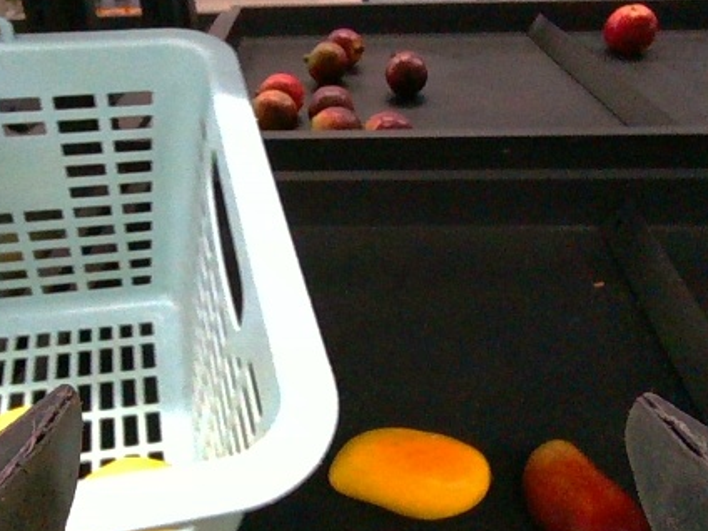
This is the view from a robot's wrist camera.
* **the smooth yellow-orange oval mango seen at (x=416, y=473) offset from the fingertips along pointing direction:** 26 cm
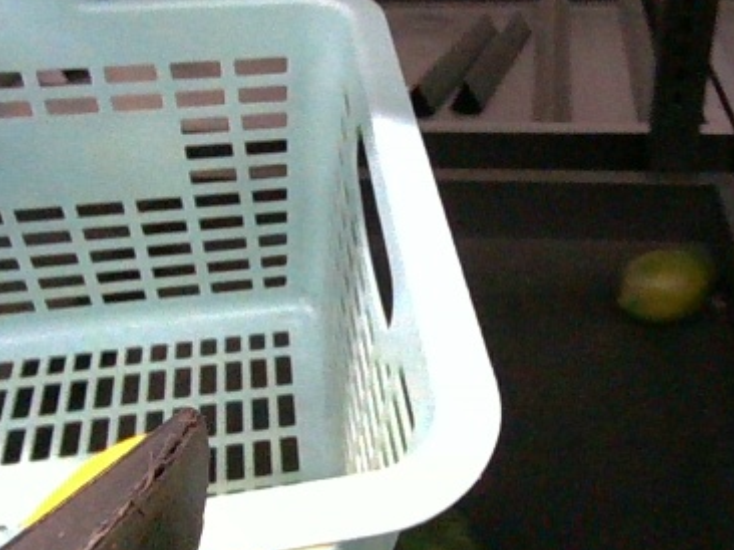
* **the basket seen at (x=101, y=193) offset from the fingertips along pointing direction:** 30 cm
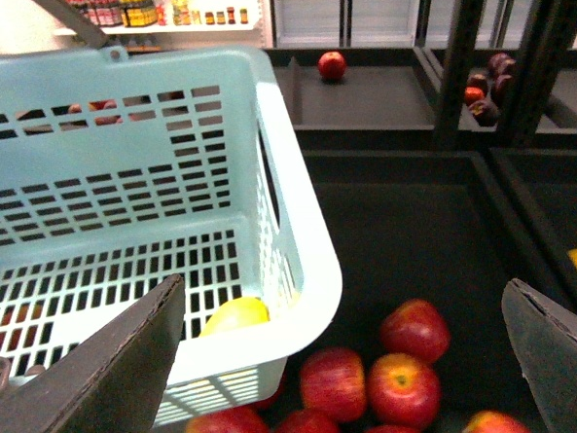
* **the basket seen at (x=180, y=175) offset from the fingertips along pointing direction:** 28 cm
